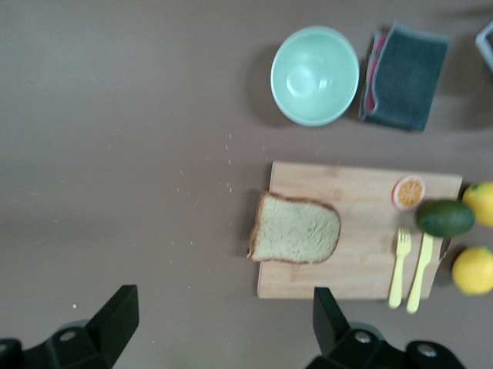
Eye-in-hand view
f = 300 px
moving the gripper 40 cm forward: do the fingertips end up past the blue bowl at (316, 67)?
Answer:
Yes.
Spatially speaking, is the gripper on the right-hand side of the bread?
Answer:
No.
What displacement of the bread at (296, 230), in camera-frame left/right, up/down and forward/back, would make it coincide with the wooden cutting board at (358, 270)?
Answer:
Right 11.8 cm, down 8.0 cm, forward 5.5 cm.
On which side of the gripper's jaws does the blue bowl at (316, 67) appear in the photo, left or right?
Answer:
Right.
From what you can see on screen, is the blue bowl at (316, 67) up or down from the wooden cutting board at (358, 270)?
Answer:
Up.
